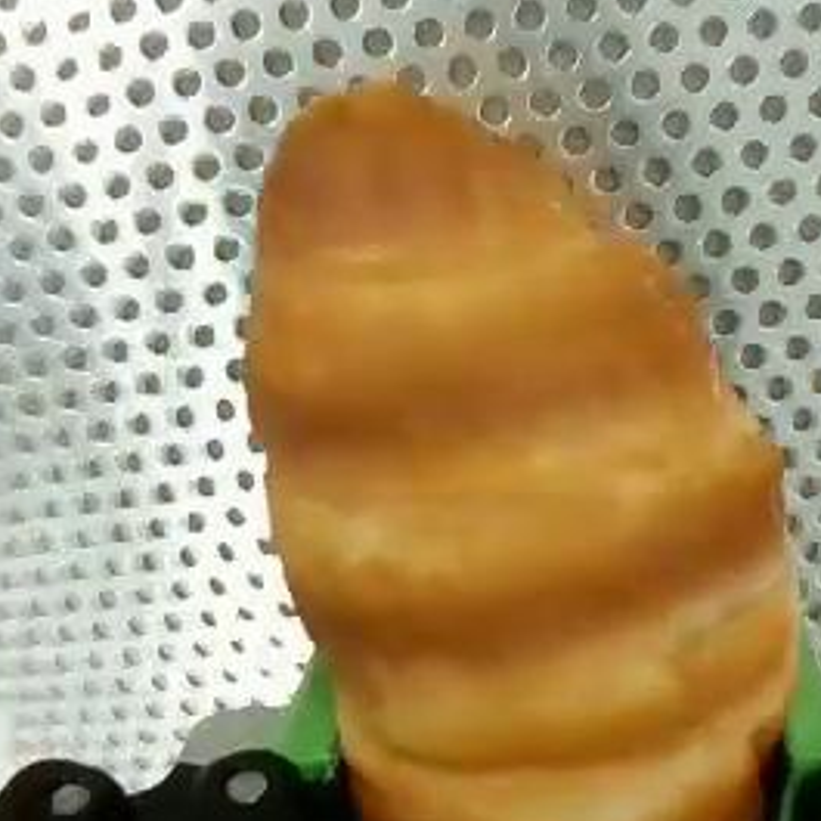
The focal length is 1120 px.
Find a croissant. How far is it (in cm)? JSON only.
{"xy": [522, 487], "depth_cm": 10.1}
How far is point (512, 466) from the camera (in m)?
0.101
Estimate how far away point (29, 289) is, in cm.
18.2
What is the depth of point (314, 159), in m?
0.109
